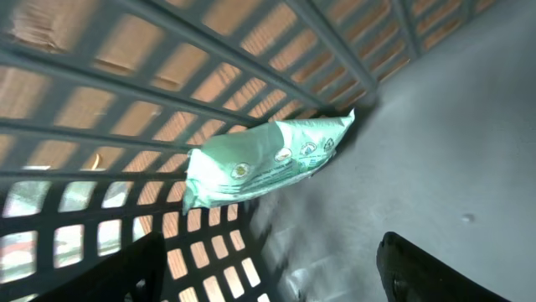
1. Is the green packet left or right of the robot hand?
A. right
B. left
B
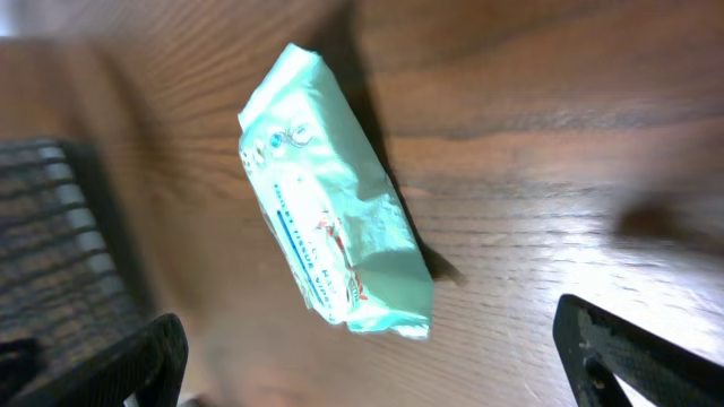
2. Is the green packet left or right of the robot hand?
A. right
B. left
B
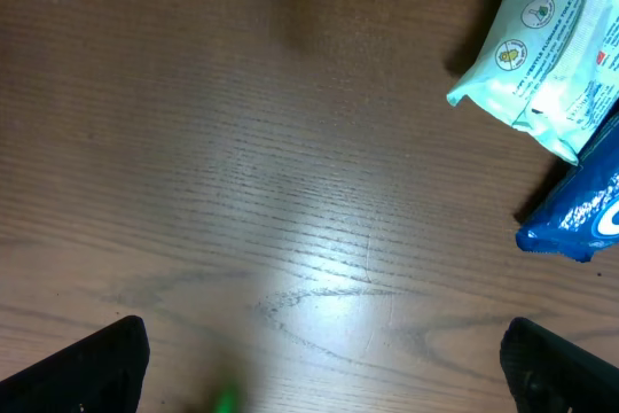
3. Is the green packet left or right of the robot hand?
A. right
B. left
A
